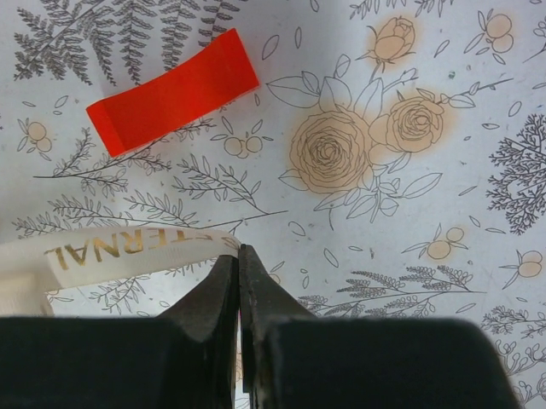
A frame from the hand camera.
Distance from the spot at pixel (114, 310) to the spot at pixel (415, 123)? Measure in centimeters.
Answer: 19.5
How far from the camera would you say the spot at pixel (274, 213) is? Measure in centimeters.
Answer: 19.5
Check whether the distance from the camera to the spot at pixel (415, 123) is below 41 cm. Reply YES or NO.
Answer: YES.
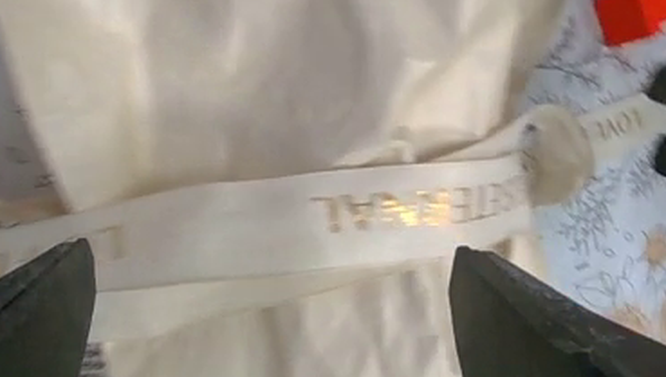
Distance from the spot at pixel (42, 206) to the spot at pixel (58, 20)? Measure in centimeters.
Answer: 7.5
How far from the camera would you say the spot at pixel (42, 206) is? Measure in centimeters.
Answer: 23.6
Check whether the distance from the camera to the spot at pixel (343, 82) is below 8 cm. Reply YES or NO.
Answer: NO.
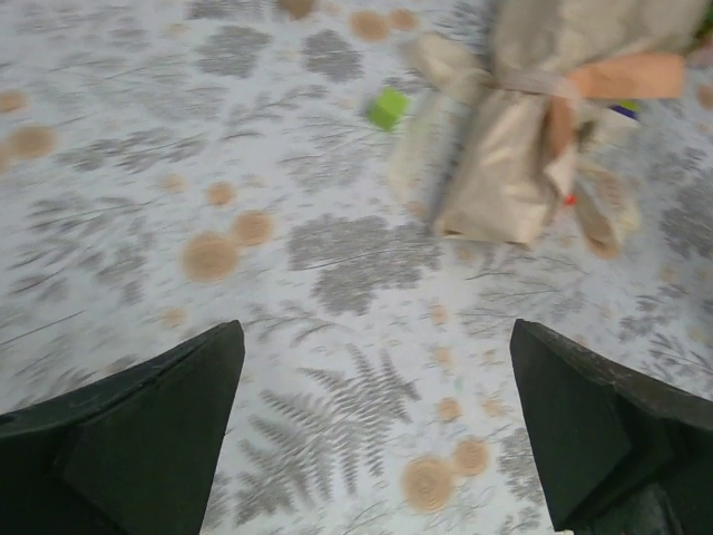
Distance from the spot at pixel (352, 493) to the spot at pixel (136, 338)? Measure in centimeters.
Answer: 18.9
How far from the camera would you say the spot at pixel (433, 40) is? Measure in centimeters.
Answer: 47.6
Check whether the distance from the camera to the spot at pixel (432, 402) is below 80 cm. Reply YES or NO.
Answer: YES.
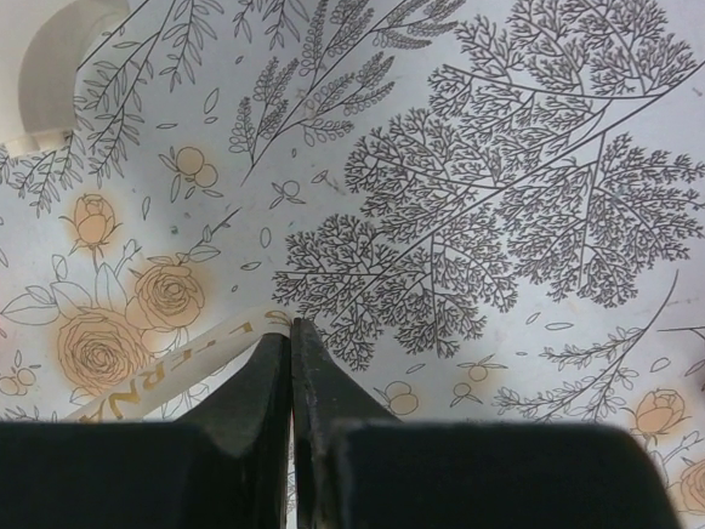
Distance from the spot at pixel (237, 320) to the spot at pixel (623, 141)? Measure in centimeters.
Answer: 14.3
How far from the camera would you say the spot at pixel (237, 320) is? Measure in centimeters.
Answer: 19.3
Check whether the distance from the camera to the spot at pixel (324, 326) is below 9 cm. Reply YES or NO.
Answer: NO.
